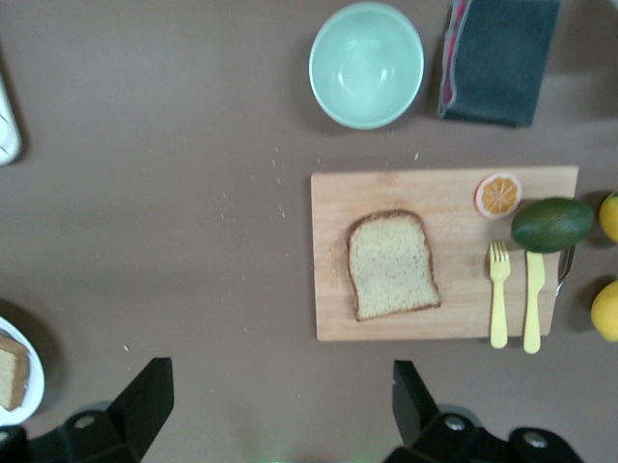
| fingertip move to the cutting board @ (440, 195) (L/R, U/D, F/B) | right by 17.5 cm, up by 7.1 cm, forward by 30.9 cm |
| hand lateral shift for the orange slice @ (498, 192) | right by 24.4 cm |
| measured depth of the orange slice @ (498, 192) | 45.6 cm |
| the yellow fork @ (498, 255) left/right from fingers | right by 25.5 cm |
